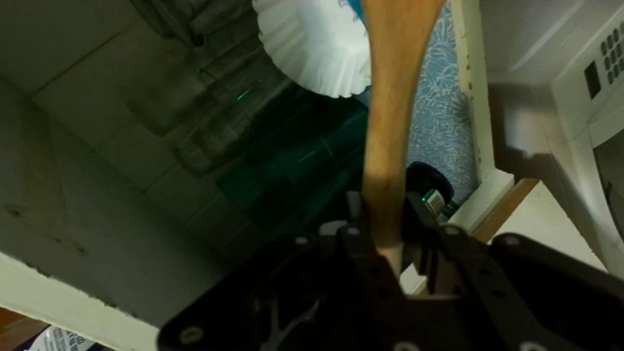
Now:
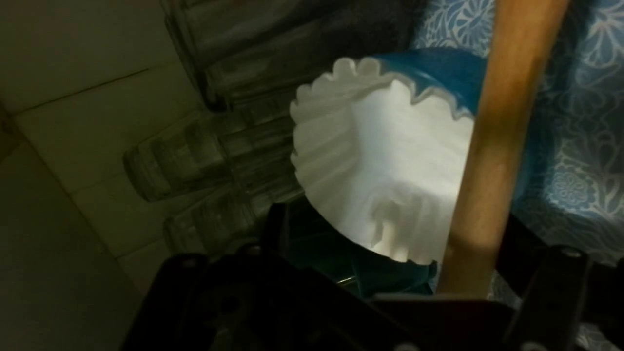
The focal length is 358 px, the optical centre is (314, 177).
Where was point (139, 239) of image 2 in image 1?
[156, 172]
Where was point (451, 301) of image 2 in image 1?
on the gripper
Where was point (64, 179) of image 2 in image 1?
[85, 139]
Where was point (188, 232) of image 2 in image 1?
[194, 153]
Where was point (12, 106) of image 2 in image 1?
[28, 89]
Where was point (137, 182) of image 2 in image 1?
[147, 122]
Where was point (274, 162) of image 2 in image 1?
[243, 80]
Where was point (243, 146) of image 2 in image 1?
[217, 74]
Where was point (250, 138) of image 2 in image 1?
[220, 66]
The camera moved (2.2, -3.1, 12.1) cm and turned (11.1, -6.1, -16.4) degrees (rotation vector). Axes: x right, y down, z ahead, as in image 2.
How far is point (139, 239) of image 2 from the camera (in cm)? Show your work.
In image 1: (156, 172)
Lens distortion: small
Without the rotation = (156, 172) rotated by (-11.1, 6.1, 16.4) degrees = (196, 202)
Disparity in x = 196 - 139 = 57 px
Pixels from centre = 196 - 314 = -118 px
Depth = (focal length * move right - pixels from centre * move ahead) / disparity = (358 * 2.2 - (-118) * 12.1) / 57 = (787.6 - (-1427.8)) / 57 = 2215.4 / 57 = 38.9 cm
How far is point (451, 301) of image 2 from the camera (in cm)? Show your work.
In image 1: it moves with the camera, so can't triangulate
Depth by eye ~ 9.5 cm
